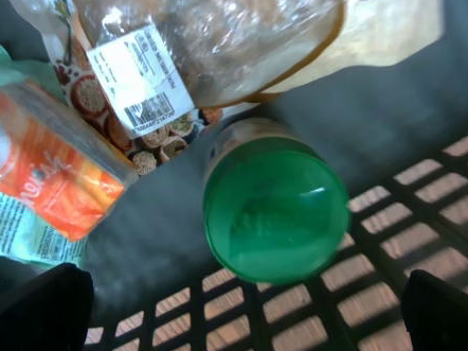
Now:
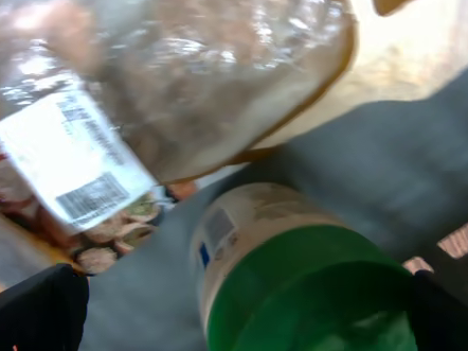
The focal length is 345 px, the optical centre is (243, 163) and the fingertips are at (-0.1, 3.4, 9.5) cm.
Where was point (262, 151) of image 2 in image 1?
[270, 94]
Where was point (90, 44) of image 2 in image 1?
out of view
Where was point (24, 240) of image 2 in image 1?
[99, 137]
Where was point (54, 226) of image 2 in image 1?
[118, 132]
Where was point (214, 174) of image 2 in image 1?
[234, 106]
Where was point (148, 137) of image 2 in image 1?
[194, 70]
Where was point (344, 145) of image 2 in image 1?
[330, 98]
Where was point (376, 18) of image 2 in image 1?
[360, 1]
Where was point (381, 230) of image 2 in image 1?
[352, 166]
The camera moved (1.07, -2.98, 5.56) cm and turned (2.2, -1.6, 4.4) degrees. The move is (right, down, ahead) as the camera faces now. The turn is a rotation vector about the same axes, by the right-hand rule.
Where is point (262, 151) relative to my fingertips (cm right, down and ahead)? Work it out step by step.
Match in image 1: (270, 94)
Lens distortion: small
Corrected for the turn = (270, 94) rotated by (-2.2, 1.6, -4.4) degrees = (275, 105)
Parallax in y = 105 - 151 = -46 px
Pixels from centre = 105 - 163 = -58 px
Depth = (focal length · move down - pixels from centre · move ahead) / parallax = (345 · (-2.98) - (-58) · 5.56) / (-46) = (-1028.1 - (-322.48)) / (-46) = -705.62 / (-46) = 15.3 cm
Right of the camera = (x - centre x) · depth / focal length = (262 - 243) · 15.3 / 345 = 0.8 cm
Down from the camera = (y - centre y) · depth / focal length = (151 - 163) · 15.3 / 345 = -0.5 cm
Offset = (right, down, depth) - fingertips = (0.8, -0.5, 15.3) - (-0.1, 3.4, 9.5) = (0.9, -3.9, 5.8) cm
Between the fingers? no
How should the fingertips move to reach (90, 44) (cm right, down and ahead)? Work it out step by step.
Match in image 1: out of view, so can't triangulate
Depth by eye ≈ 11.3 cm
Right of the camera = (x - centre x) · depth / focal length = (90 - 243) · 11.3 / 345 = -5.0 cm
Down from the camera = (y - centre y) · depth / focal length = (44 - 163) · 11.3 / 345 = -3.9 cm
Offset = (right, down, depth) - fingertips = (-5.0, -3.9, 11.3) - (-0.1, 3.4, 9.5) = (-4.9, -7.3, 1.8) cm
Between the fingers? no
